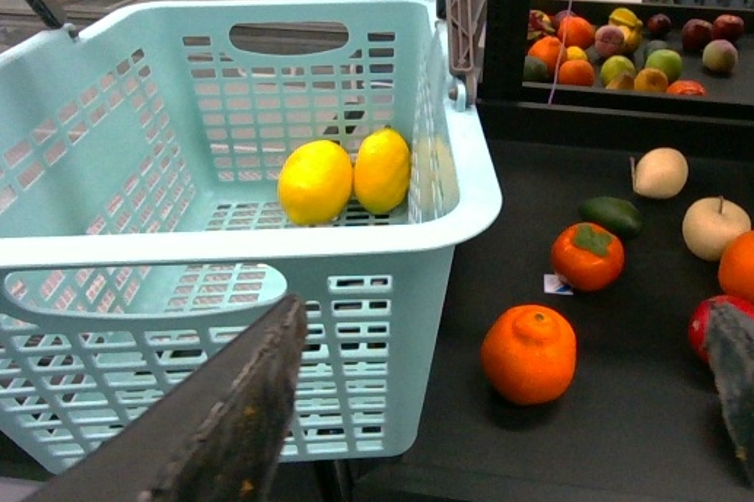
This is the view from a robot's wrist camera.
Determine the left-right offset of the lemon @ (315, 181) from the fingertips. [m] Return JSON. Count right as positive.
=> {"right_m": -0.13}
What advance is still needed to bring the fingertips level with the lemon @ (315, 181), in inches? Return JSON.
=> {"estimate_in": 15}
